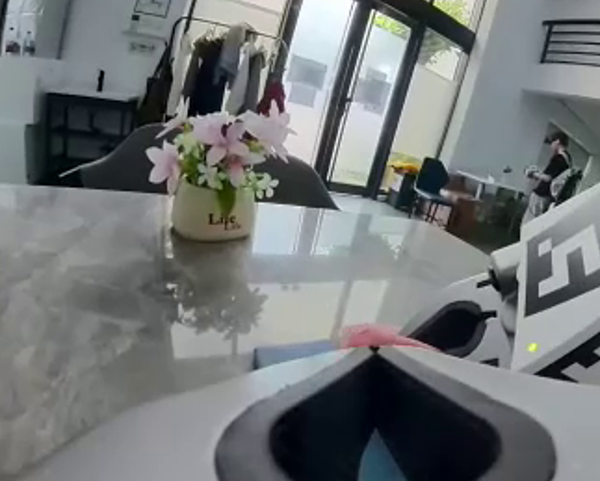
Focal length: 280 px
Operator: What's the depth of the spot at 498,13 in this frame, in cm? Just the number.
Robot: 242.0
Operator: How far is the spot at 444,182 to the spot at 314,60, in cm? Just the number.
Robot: 204.4
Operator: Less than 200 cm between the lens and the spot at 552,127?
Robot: No.
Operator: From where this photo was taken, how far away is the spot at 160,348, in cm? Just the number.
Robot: 23.3
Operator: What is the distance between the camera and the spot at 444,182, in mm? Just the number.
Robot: 2871
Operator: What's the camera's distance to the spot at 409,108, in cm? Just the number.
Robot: 317.9
